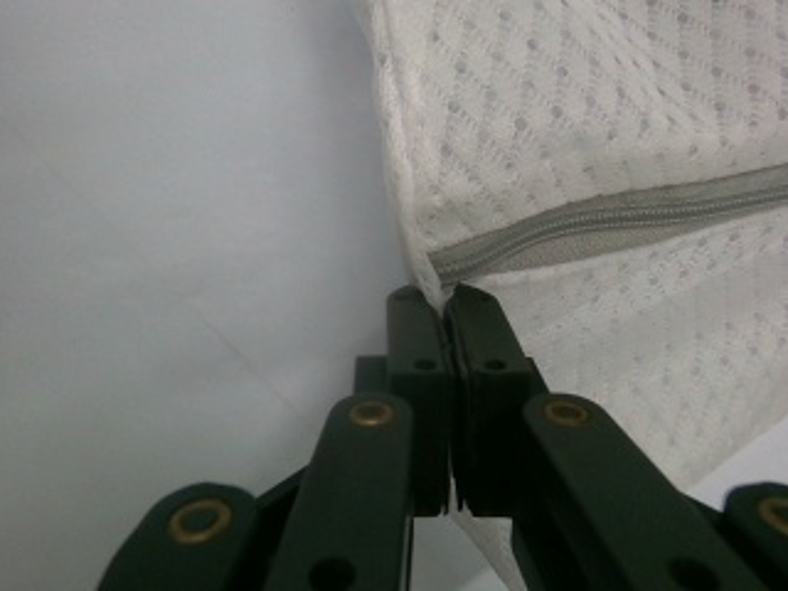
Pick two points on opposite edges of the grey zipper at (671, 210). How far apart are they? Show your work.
Real size ≈ 1.2 cm
Opposite edges: (667, 189), (677, 232)
Size in the image = √((677 - 667)² + (232 - 189)²) = 44 px
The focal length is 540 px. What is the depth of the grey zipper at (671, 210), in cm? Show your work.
Depth = focal length × real size / size in the image = 540 × 1.2 / 44 = 14.7 cm
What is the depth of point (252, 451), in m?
0.118
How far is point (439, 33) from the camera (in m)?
0.126
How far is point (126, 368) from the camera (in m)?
0.112
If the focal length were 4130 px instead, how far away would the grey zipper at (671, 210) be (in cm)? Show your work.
Depth = focal length × real size / size in the image = 4130 × 1.2 / 44 = 112.6 cm
